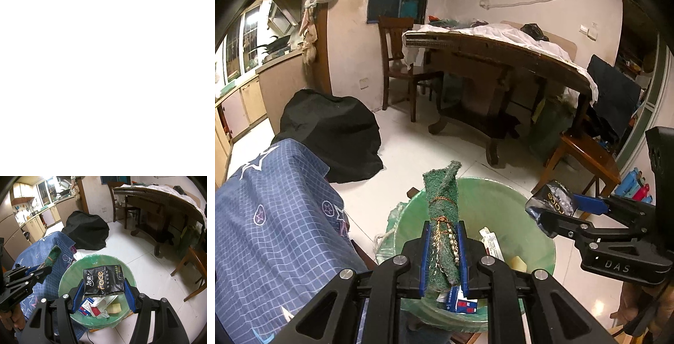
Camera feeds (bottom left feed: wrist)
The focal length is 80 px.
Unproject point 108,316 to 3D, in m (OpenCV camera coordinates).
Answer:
(0.013, 0.160, 0.188)

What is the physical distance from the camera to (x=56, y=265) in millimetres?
337

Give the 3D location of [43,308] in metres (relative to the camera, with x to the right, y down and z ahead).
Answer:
(-0.055, 0.043, 0.047)

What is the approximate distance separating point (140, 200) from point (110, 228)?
920mm

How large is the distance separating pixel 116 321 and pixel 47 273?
0.614 feet

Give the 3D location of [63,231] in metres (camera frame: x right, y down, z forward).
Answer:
(-0.697, -0.500, 1.156)

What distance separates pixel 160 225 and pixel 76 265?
100.9cm

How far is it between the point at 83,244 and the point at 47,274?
3.207ft

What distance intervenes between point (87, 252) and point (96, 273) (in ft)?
3.22

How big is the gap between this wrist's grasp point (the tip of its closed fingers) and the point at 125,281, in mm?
38

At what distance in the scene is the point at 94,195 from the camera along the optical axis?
3.496 feet

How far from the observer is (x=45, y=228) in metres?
2.19

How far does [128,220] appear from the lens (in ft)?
5.25

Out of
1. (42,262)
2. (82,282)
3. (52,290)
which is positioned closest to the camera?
(82,282)

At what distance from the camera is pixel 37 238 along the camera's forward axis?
4.905ft

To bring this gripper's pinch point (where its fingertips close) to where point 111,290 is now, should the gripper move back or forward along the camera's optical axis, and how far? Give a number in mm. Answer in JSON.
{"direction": "back", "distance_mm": 27}

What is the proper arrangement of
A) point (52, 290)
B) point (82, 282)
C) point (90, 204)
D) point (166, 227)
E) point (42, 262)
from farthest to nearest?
1. point (90, 204)
2. point (166, 227)
3. point (42, 262)
4. point (52, 290)
5. point (82, 282)

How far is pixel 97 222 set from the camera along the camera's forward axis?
1.14 metres

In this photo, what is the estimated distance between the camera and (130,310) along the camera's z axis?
0.524ft

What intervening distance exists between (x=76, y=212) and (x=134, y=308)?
1.66 meters

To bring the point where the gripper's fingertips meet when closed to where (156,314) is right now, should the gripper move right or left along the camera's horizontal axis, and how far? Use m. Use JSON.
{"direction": "right", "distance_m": 0.053}

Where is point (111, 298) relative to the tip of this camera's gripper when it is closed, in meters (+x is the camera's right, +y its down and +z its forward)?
(0.026, 0.096, 0.131)

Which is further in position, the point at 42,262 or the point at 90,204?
the point at 90,204

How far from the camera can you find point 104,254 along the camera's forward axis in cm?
99.6

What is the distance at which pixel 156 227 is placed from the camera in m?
0.79

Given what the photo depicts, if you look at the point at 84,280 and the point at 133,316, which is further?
the point at 133,316

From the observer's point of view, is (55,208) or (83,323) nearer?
(83,323)
